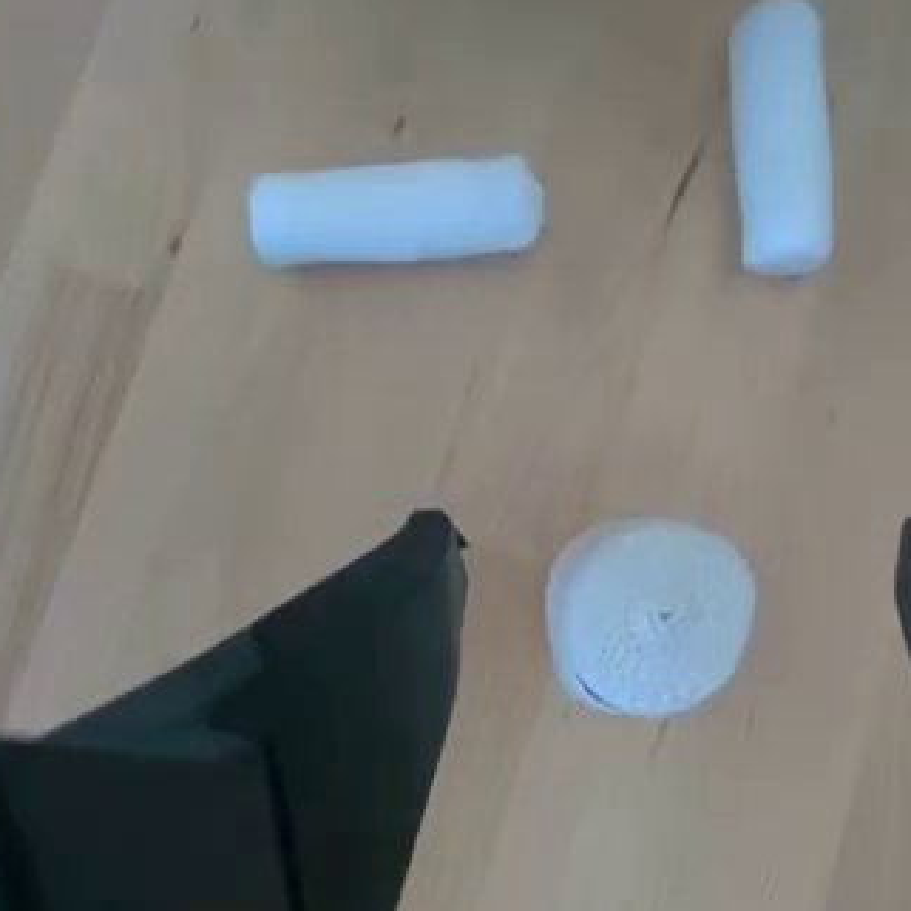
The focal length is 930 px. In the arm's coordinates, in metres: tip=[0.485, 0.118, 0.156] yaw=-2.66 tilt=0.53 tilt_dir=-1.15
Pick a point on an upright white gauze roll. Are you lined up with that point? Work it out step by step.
Upright white gauze roll: at (651, 620)
Going straight down, the gripper lands at: (620, 570)
Gap right in the picture: about 0.007 m
Gap up in the picture: about -0.012 m
Picture right, in the arm's axes = (cos(yaw), sin(yaw)) = (cos(-2.66), sin(-2.66)) = (-0.886, -0.463)
Picture up, in the arm's axes = (-sin(yaw), cos(yaw)) = (0.463, -0.886)
Move = gap right * picture right + gap up * picture up = 0.007 * (-0.886, -0.463) + (-0.012) * (0.463, -0.886) = (-0.012, 0.007) m
New position = tip + move = (0.485, 0.118) + (-0.012, 0.007) = (0.473, 0.125) m
Distance to move = sqrt((-0.012)^2 + 0.007^2) = 0.014 m
Lined up (within 0.02 m)? 0.014 < 0.02, so yes
